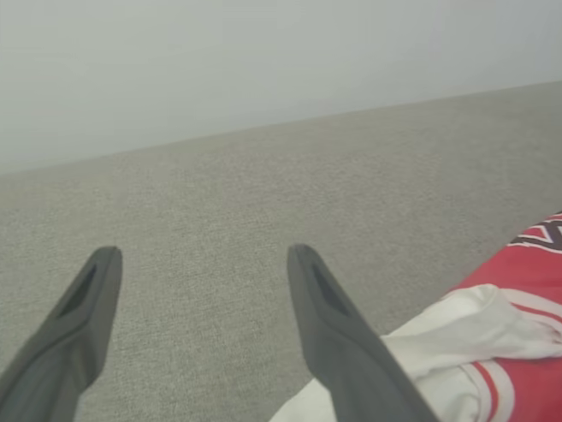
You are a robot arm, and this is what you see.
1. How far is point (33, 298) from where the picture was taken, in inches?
10.0
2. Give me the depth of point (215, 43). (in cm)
59.3
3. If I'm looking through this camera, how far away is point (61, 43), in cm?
52.3
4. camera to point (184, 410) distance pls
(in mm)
200
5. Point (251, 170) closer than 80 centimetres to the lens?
yep
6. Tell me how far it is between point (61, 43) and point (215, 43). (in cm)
20.9
